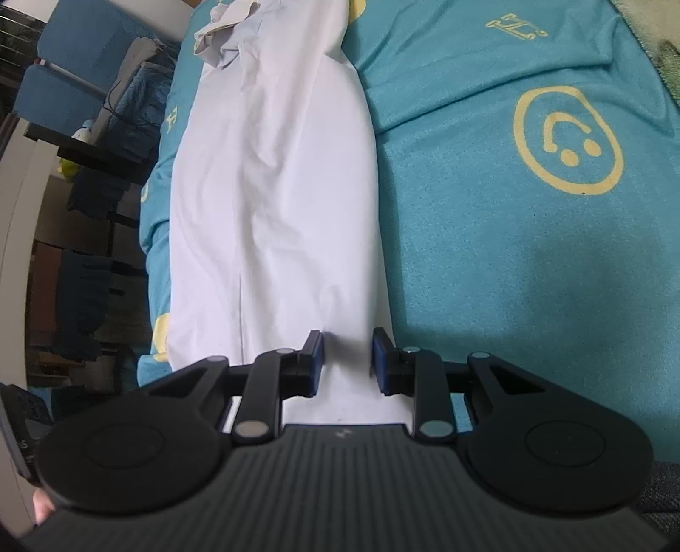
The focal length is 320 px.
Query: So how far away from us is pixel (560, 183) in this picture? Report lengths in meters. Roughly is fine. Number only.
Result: 0.14
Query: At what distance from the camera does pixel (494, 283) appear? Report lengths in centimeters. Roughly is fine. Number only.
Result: 15
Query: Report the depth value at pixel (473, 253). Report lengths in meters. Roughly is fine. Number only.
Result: 0.16
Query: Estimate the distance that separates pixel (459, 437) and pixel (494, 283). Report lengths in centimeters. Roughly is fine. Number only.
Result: 12
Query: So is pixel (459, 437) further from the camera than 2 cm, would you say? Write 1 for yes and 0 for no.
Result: 1
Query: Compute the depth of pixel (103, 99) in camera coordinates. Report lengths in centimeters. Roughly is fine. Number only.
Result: 95
